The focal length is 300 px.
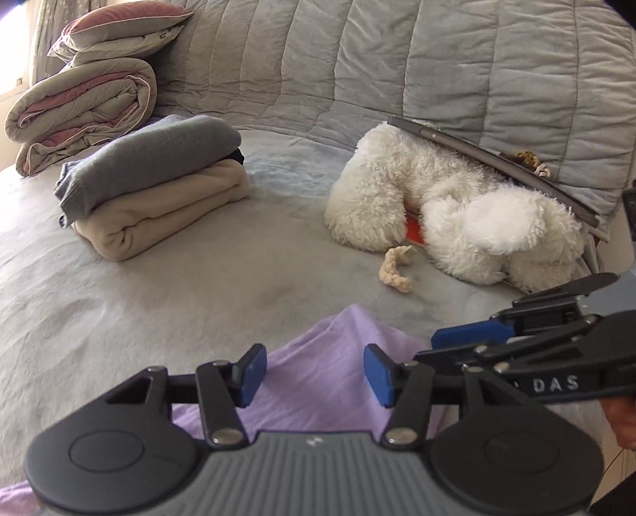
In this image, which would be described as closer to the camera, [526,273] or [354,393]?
[354,393]

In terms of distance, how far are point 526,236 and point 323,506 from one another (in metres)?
0.236

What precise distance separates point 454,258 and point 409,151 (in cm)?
12.8

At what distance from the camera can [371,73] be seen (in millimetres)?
417

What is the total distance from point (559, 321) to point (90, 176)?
1.173 ft

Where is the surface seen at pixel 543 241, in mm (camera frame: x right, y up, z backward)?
(199, 34, -199)

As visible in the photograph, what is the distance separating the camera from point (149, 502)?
0.120ft

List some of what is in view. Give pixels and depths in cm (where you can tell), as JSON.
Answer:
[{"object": "lilac cloth", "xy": [326, 373], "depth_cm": 16.9}, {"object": "white plush", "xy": [457, 222], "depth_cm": 24.6}, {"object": "bed", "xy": [167, 310], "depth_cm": 20.8}, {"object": "rope toy", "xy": [392, 270]}, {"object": "rolled quilt", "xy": [79, 107]}]

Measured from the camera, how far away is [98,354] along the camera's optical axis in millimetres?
168

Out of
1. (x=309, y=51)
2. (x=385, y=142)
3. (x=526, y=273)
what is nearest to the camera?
(x=526, y=273)

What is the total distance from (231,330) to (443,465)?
17.0 cm

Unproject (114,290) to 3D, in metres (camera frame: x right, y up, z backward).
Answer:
(-0.175, -0.009, -0.219)

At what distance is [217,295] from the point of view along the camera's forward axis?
8.73 inches

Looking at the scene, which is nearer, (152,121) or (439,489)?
(439,489)

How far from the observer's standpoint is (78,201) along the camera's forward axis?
0.183m

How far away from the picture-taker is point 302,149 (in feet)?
1.485

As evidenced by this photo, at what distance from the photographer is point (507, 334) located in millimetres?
163

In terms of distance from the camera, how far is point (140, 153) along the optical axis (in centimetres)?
21.4
